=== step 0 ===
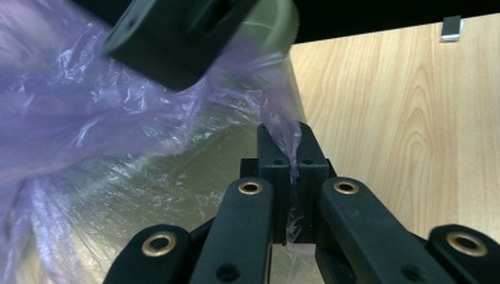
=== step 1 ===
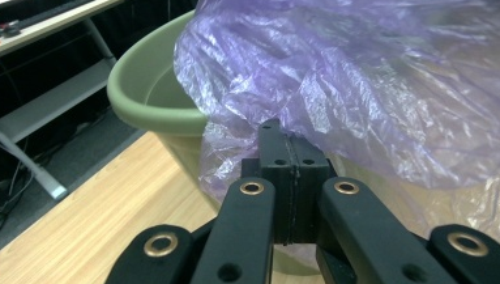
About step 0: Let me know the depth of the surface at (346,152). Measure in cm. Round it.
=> 32 cm
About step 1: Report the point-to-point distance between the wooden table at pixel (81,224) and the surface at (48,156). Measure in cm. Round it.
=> 181 cm
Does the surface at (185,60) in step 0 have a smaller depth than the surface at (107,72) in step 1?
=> Yep
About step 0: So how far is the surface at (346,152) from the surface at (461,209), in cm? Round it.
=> 12 cm
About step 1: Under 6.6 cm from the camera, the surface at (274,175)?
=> Nope
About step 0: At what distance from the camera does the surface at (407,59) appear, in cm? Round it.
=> 38 cm
